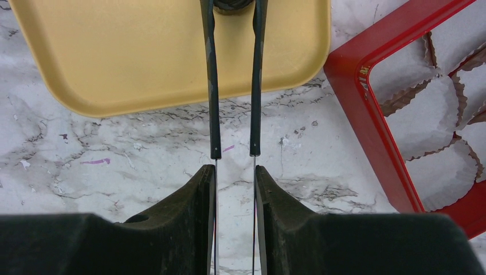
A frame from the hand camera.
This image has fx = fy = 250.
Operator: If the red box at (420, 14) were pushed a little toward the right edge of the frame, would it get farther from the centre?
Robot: Yes.
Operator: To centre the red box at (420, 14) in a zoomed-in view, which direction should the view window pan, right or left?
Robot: Right.
